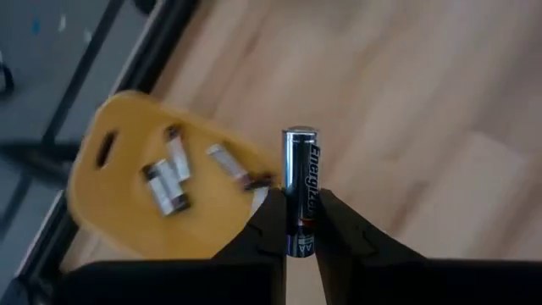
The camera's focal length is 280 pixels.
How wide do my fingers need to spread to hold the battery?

1.2 cm

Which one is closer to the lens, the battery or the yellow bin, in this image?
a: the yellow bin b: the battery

b

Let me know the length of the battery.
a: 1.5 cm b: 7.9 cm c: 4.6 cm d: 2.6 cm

c

